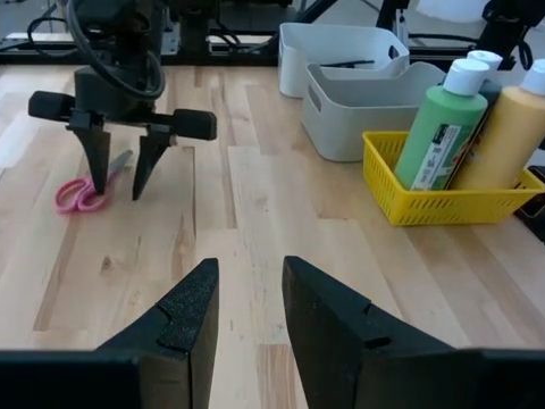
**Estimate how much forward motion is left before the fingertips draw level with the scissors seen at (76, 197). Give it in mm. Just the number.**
290

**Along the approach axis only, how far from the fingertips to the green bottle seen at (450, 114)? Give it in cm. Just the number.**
22.2

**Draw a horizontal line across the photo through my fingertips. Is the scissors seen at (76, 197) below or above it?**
above

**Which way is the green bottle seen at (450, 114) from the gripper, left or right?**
right

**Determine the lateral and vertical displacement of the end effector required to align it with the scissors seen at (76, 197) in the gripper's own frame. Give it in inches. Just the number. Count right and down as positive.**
(-6.6, 2.8)

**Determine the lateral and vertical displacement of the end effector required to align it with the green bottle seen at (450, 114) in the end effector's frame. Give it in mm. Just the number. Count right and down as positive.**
(186, -25)

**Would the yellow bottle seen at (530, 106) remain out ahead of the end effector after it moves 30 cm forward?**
no

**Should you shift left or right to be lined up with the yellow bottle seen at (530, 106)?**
right

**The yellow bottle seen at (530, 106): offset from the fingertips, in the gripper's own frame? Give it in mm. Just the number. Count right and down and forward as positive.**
(256, -31, 226)

